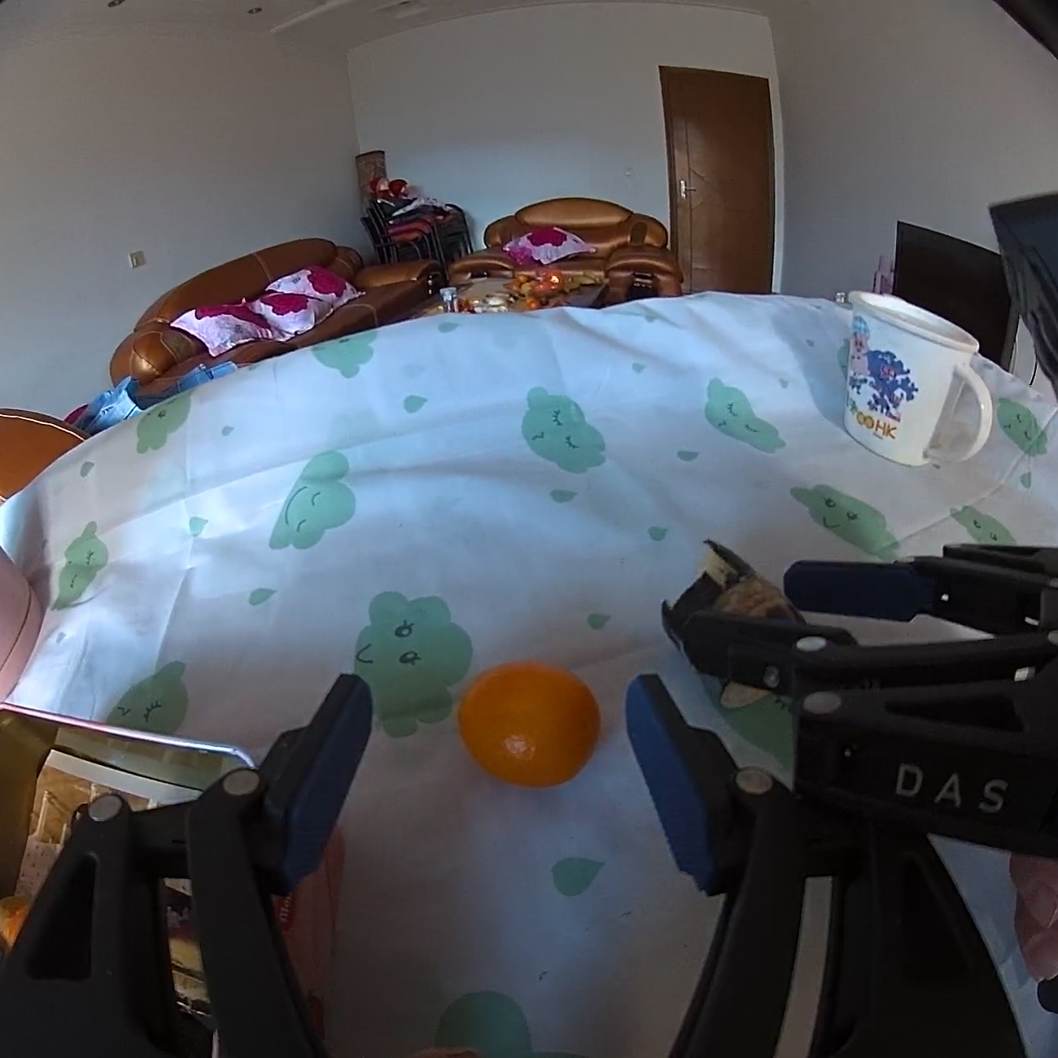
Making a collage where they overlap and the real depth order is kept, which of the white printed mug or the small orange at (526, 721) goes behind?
the white printed mug

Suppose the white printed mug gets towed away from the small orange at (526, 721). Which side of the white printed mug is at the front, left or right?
right

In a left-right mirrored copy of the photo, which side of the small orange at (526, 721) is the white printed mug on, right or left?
left

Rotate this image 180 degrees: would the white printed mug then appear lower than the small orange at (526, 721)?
yes

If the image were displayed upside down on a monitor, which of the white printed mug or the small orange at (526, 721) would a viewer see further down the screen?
the white printed mug

